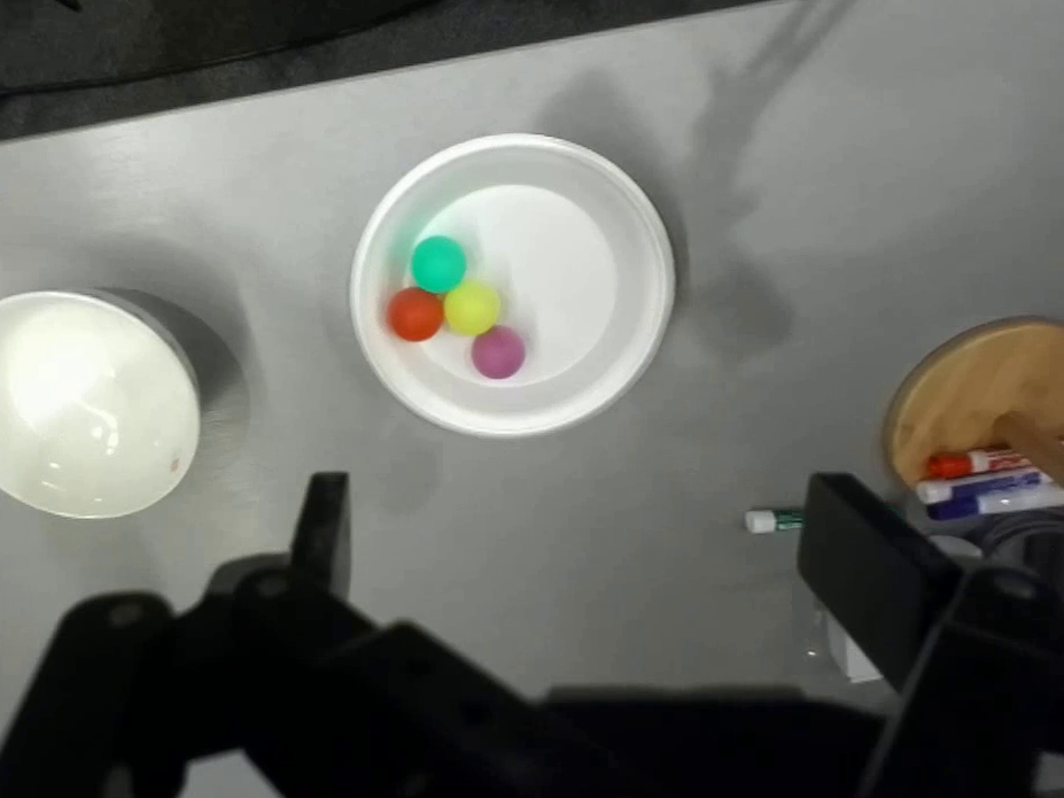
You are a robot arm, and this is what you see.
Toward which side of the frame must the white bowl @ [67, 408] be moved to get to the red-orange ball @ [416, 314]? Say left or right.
right
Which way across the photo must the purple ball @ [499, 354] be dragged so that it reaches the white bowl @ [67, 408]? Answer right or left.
left
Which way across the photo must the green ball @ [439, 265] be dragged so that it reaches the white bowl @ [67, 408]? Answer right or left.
left
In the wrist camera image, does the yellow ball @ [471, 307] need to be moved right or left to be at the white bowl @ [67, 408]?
left
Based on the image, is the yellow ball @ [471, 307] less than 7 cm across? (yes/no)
yes
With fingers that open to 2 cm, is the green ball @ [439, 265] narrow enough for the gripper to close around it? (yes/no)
no
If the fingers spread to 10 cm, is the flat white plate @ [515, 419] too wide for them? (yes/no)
yes
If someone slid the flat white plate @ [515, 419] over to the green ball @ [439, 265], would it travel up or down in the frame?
up
